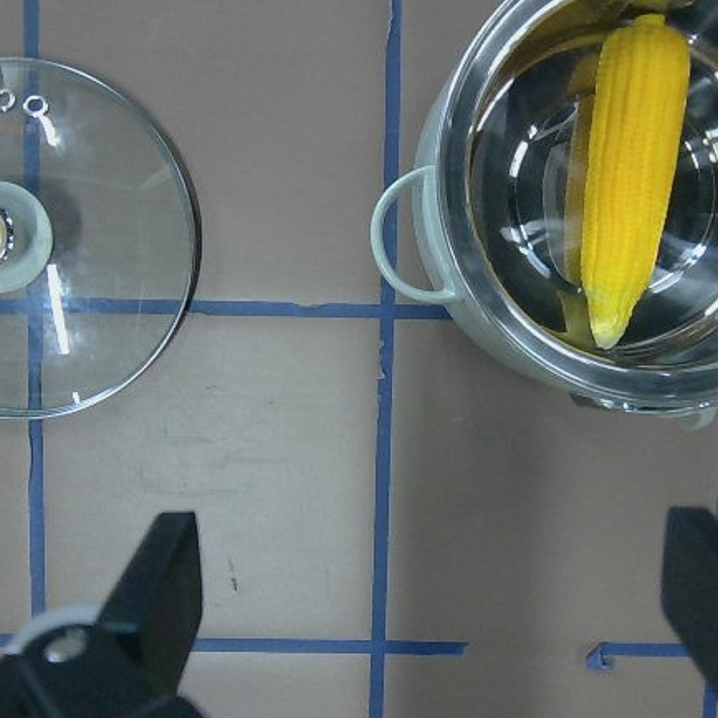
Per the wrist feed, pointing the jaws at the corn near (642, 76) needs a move up.
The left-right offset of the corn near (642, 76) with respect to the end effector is 0.129 m to the right.
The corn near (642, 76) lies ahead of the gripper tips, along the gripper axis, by 0.300 m.
